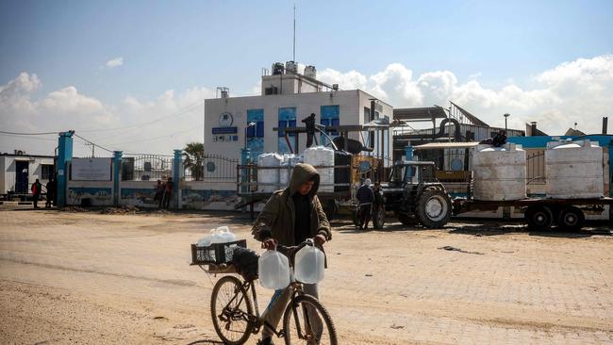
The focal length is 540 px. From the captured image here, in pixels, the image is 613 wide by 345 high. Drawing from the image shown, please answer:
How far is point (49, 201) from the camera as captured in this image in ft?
102

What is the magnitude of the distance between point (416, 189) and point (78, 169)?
21580mm

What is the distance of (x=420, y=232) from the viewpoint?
1712 cm

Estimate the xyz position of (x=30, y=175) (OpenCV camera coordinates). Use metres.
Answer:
(-21.22, 0.25, 41.47)

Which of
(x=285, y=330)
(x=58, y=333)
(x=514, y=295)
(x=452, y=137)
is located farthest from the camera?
(x=452, y=137)

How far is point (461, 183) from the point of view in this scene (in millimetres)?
22422

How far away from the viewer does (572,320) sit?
6379mm

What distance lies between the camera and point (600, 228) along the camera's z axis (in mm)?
18156

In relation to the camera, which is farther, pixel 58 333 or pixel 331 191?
pixel 331 191

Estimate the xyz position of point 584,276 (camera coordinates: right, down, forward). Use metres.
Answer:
(4.77, 1.79, 9.26)

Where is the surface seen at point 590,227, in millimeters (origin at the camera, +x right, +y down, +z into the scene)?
(10028, 1946, 19016)

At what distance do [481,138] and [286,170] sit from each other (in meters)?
30.2

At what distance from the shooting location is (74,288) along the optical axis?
8047mm

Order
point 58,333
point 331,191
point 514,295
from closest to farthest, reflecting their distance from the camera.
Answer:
point 58,333 → point 514,295 → point 331,191

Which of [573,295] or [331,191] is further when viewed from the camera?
[331,191]

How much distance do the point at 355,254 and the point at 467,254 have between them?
249 centimetres

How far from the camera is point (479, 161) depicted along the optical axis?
710 inches

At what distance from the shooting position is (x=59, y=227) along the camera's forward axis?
18828 mm

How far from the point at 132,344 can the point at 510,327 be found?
4085 mm

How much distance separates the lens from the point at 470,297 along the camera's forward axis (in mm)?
7566

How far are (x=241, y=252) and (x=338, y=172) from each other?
15326 millimetres

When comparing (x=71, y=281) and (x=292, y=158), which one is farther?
(x=292, y=158)

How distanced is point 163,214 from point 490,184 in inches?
588
